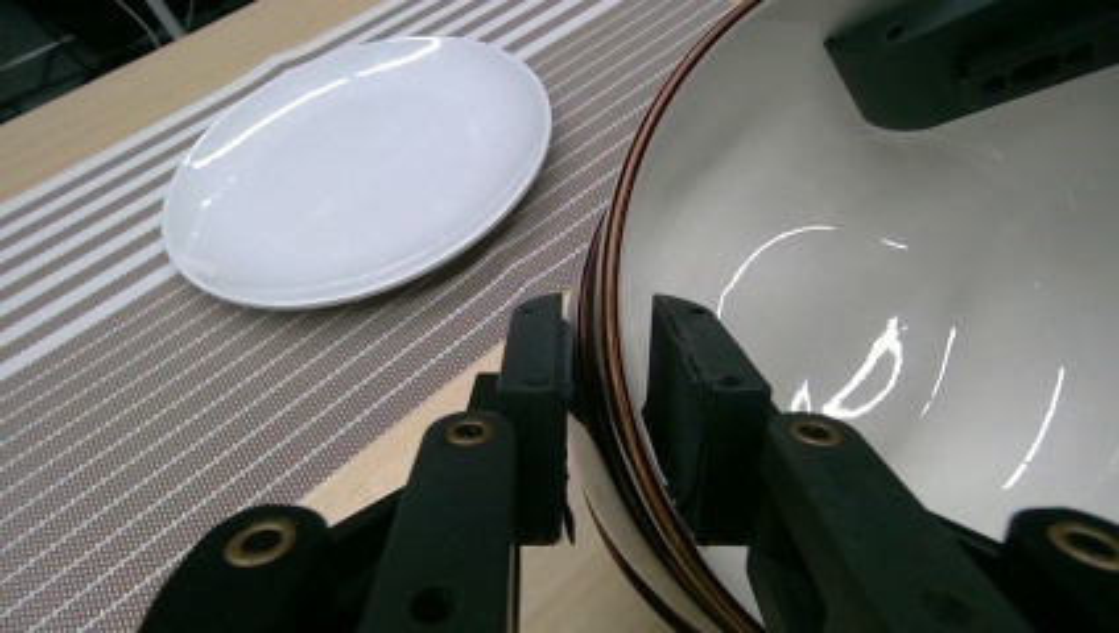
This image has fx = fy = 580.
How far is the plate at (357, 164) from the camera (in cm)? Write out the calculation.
Physical span ≈ 19.8 cm
Edge pixels: (168, 252), (544, 91)
Span in the image = √((544 - 168)² + (252 - 91)²) = 409 px
Distance = focal length × physical span / span in the image = 580 × 19.8 / 409 = 28.1 cm
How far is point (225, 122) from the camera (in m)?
0.33
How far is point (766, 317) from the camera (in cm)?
13.5
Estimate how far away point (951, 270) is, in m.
0.14
